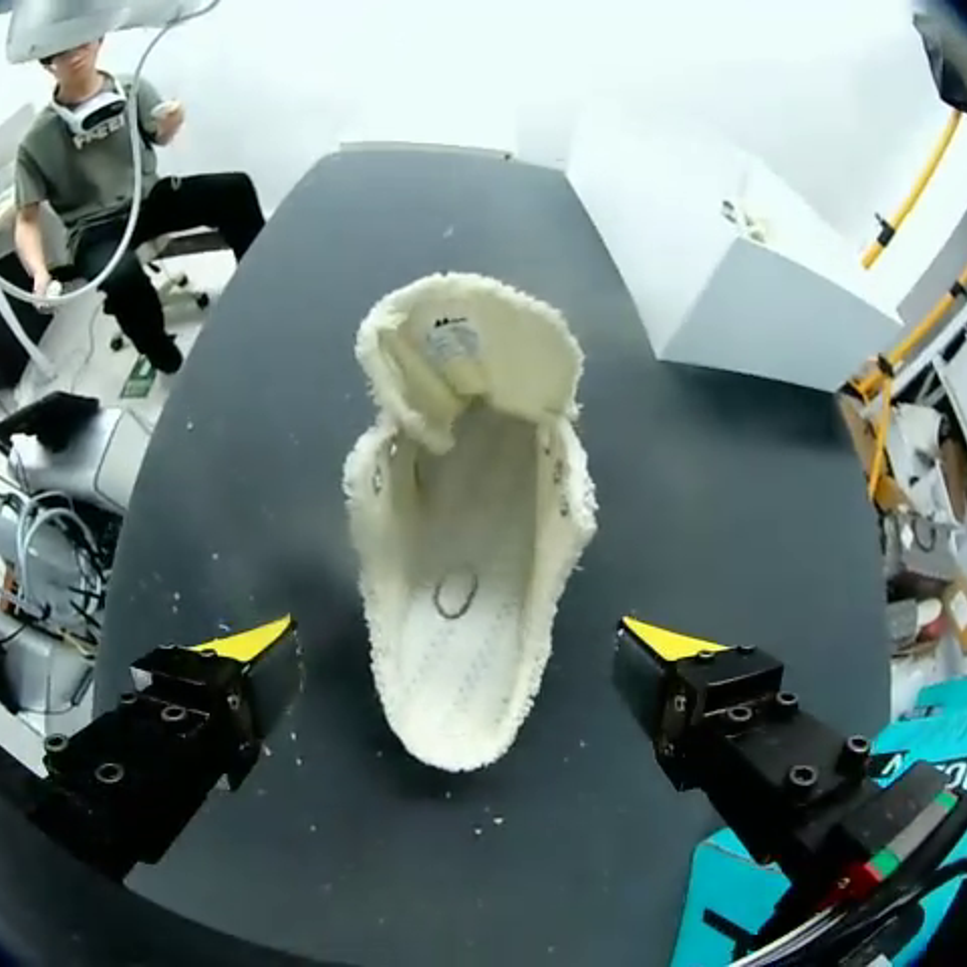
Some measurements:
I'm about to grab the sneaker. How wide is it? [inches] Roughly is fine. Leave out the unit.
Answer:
4
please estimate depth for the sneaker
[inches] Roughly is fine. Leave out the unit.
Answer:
10
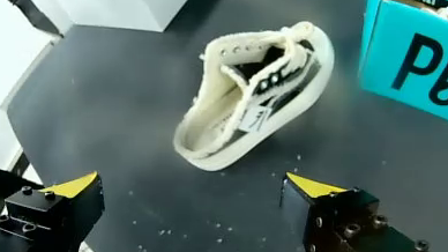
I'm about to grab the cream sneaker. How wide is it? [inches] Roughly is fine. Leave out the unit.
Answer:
5
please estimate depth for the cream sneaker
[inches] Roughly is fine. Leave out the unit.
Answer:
10
